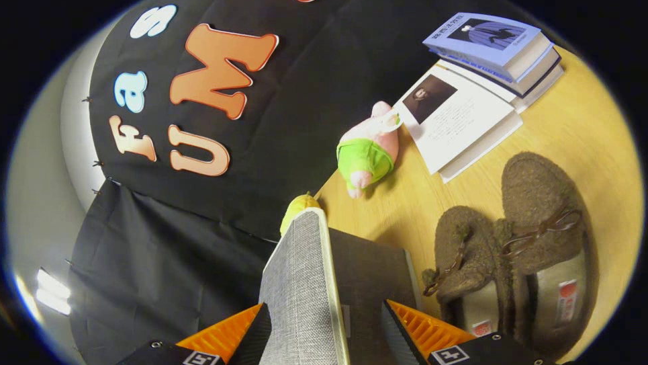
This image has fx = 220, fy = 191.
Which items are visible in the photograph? Shoes, books, a pink plush toy, a grey fabric-covered object, a yellow object, letters on black cloth, and gripper fingers.
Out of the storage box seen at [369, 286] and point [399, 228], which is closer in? storage box seen at [369, 286]
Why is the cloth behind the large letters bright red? The cloth behind the large letters is black, not bright red.
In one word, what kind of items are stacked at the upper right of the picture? Books
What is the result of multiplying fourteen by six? Fourteen multiplied by six equals eighty-four.
